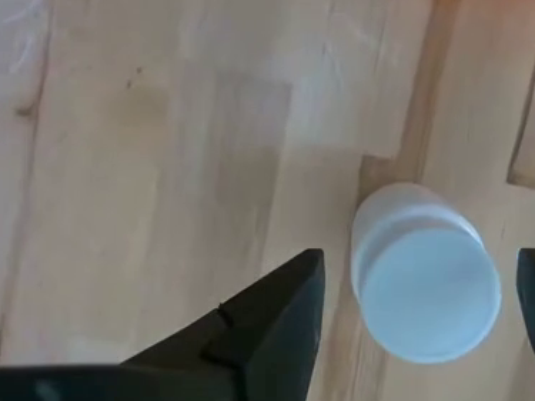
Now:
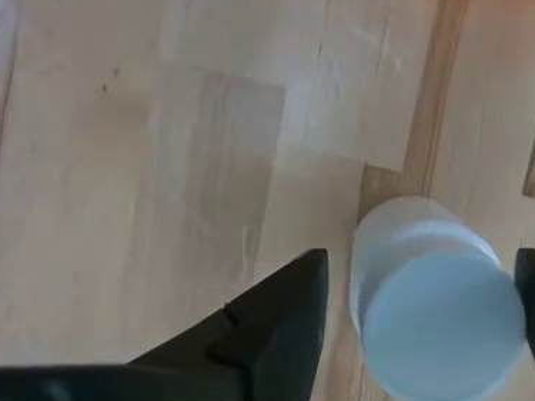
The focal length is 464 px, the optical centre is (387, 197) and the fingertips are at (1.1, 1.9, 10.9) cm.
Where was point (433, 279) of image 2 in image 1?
[421, 254]
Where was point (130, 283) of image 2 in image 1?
[150, 264]
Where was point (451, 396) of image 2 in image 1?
[439, 350]
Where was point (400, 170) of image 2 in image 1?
[394, 159]
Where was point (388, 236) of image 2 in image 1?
[384, 217]
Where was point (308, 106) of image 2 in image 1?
[313, 101]
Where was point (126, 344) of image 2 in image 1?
[145, 323]
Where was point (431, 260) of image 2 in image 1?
[422, 238]
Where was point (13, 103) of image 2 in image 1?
[46, 97]
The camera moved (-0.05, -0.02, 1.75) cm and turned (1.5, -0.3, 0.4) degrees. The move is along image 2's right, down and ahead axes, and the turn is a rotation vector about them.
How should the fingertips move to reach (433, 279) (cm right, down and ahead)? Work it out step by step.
Same point in image 1: (421, 254)
Lens distortion: small
Corrected for the turn = (421, 254) rotated by (-1.5, 0.3, -0.4) degrees = (424, 266)
Parallax in y = 266 − 279 = -13 px
Pixels from centre = 266 − 197 = 69 px
Depth = (focal length × move down − pixels from centre × move ahead) / parallax = (464 × (-0.02) − 69 × 1.75) / (-13) = (-9.28 − 120.75) / (-13) = -130.03 / (-13) = 10.0 cm
Right of the camera = (x − centre x) × depth / focal length = (433 − 387) × 10.0 / 464 = 1.0 cm
Down from the camera = (y − centre y) × depth / focal length = (279 − 197) × 10.0 / 464 = 1.8 cm
From the fingertips = (right, down, depth) − fingertips = (1.0, 1.8, 10.0) − (1.1, 1.9, 10.9) = (-0.1, -0.1, -0.9) cm
Would closing now pinch that exact spot? yes
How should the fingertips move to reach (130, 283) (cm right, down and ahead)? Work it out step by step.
Same point in image 1: (150, 264)
Lens distortion: small
Corrected for the turn = (150, 264) rotated by (-1.5, 0.3, -0.4) degrees = (153, 278)
Parallax in x = 153 − 130 = 23 px
Pixels from centre = 153 − 387 = -234 px
Depth = (focal length × move right − pixels from centre × move ahead) / parallax = (464 × (-0.05) − (-234) × 1.75) / 23 = (-23.2 − (-409.5)) / 23 = 386.3 / 23 = 16.8 cm
Right of the camera = (x − centre x) × depth / focal length = (130 − 387) × 16.8 / 464 = -9.3 cm
Down from the camera = (y − centre y) × depth / focal length = (283 − 197) × 16.8 / 464 = 3.1 cm
From the fingertips = (right, down, depth) − fingertips = (-9.3, 3.1, 16.8) − (1.1, 1.9, 10.9) = (-10.4, 1.2, 5.9) cm
Would closing now pinch that exact spot? no
